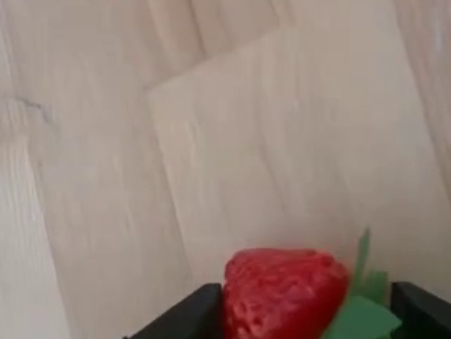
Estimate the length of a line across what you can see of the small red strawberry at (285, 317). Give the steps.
Physical size ≈ 2.2 cm
Opposite edges: (224, 317), (333, 317)
Size in pixels = 333 − 224 = 109 px
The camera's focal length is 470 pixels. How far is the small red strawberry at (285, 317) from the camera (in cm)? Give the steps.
Depth = focal length × physical size ÷ size in pixels = 470 × 2.2 ÷ 109 = 9.5 cm
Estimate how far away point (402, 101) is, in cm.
10.8
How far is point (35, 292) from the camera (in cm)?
14.9
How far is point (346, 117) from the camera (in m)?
0.11
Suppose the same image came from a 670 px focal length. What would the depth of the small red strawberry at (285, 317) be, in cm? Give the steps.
Depth = focal length × physical size ÷ size in pixels = 670 × 2.2 ÷ 109 = 13.5 cm
